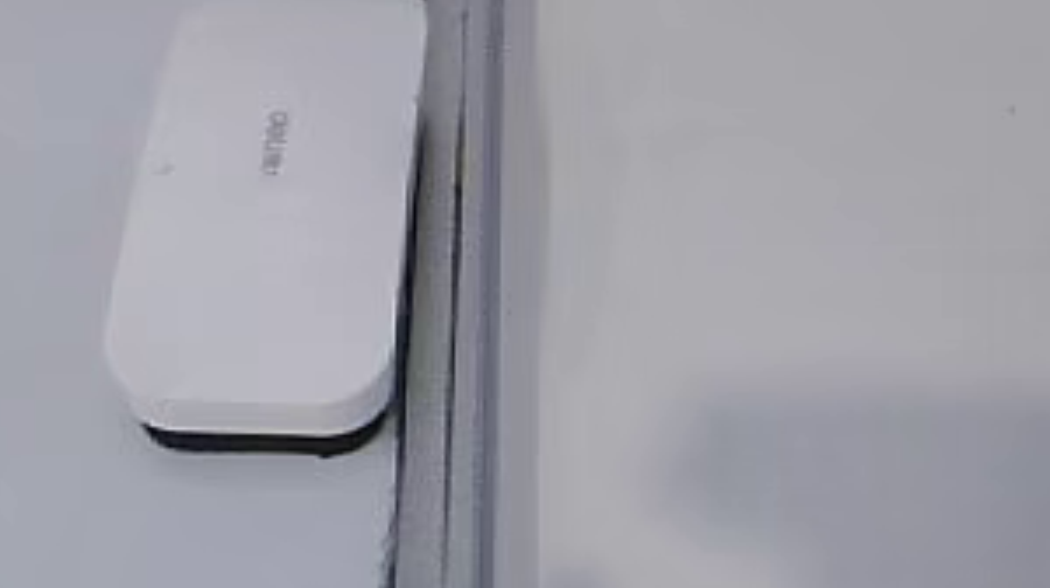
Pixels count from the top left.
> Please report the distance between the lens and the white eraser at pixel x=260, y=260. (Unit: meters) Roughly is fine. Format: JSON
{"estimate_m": 0.37}
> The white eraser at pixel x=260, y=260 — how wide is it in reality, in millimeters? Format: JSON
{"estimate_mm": 62}
